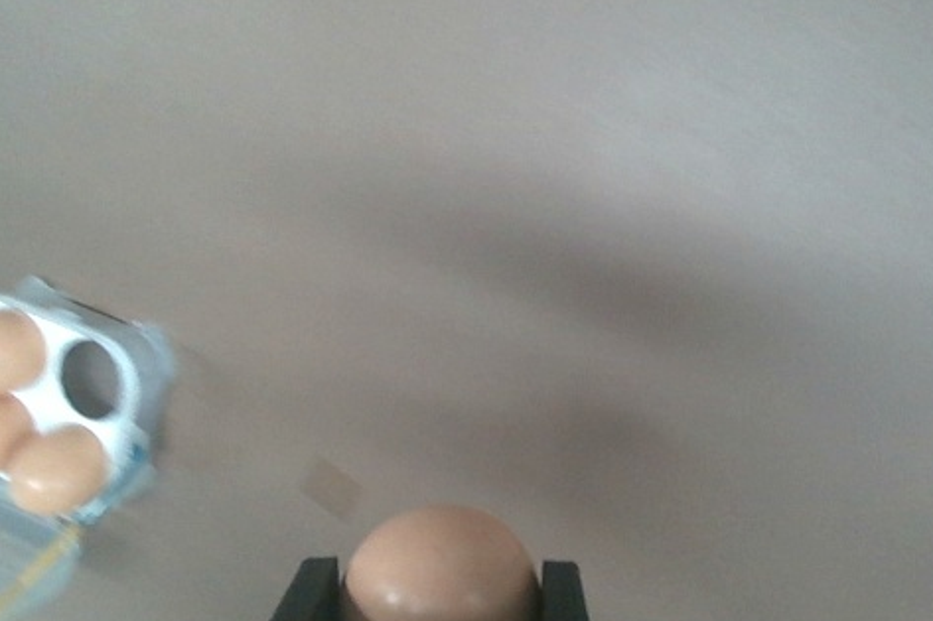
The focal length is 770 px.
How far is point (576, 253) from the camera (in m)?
0.335
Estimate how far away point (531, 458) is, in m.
0.356
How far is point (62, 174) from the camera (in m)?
0.387
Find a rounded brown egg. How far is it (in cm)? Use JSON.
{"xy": [58, 470], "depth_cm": 35.6}
